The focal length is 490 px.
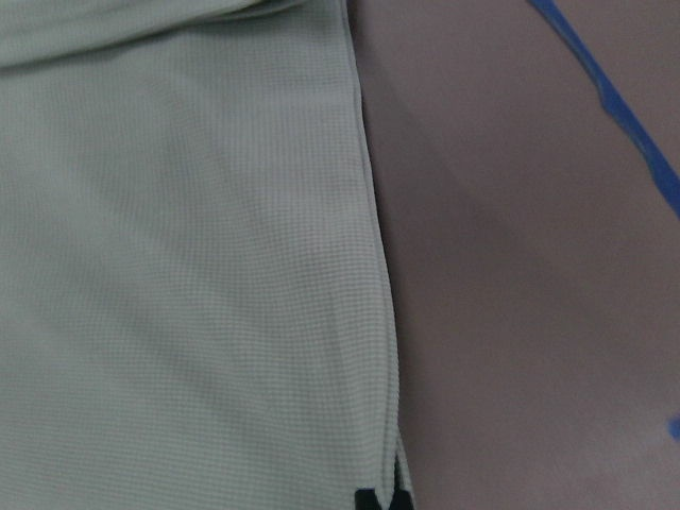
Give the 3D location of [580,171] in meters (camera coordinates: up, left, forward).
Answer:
(0.037, -0.108, 0.223)

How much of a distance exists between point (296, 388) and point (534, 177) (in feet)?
0.467

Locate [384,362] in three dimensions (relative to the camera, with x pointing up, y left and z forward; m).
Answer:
(-0.042, -0.017, 0.190)

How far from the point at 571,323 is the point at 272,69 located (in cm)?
18.5

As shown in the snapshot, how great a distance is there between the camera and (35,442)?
0.794 ft

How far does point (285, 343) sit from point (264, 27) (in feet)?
0.512

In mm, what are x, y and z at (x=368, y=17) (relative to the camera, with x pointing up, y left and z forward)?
(115, -13, 239)

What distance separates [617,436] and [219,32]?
26.6 centimetres

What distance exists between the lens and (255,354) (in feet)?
0.727

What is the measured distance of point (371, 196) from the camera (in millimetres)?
230

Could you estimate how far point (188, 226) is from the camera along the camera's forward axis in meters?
0.242

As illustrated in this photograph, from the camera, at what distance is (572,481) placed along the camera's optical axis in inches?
8.56

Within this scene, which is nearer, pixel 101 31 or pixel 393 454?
pixel 393 454

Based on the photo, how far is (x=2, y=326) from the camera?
0.255 meters

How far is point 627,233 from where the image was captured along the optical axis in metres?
0.219

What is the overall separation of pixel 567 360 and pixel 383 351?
90 mm

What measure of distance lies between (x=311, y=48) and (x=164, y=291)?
5.48 inches

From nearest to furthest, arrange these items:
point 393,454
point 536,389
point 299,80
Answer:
1. point 393,454
2. point 536,389
3. point 299,80

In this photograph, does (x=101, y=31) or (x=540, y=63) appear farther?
(x=101, y=31)

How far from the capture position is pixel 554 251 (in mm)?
223

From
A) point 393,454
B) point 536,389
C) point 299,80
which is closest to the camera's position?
point 393,454

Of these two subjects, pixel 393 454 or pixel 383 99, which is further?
pixel 383 99

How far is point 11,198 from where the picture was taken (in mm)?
254
